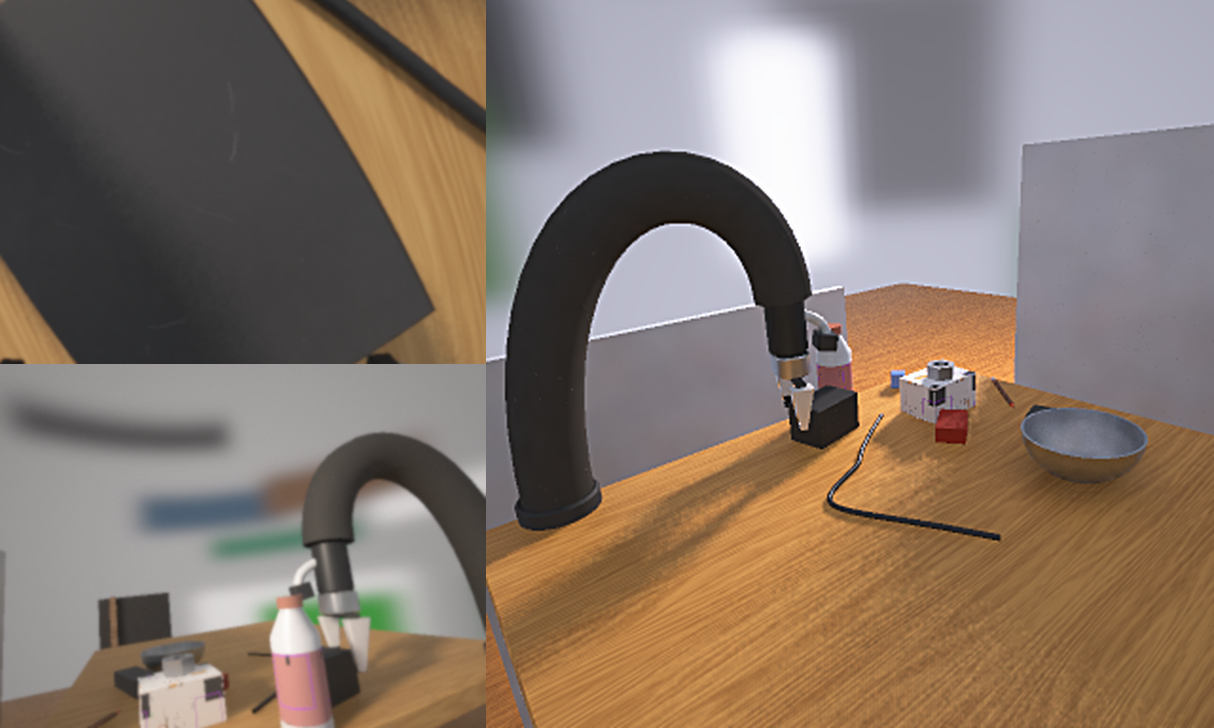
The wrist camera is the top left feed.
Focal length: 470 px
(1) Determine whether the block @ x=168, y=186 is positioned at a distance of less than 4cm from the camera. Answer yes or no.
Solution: no
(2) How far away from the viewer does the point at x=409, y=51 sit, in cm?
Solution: Somewhere near 12.5cm.
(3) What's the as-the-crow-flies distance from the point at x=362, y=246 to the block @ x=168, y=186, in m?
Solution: Best guess: 0.032m.
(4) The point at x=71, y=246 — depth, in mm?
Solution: Maybe 70mm.
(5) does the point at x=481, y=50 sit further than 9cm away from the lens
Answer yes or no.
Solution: yes
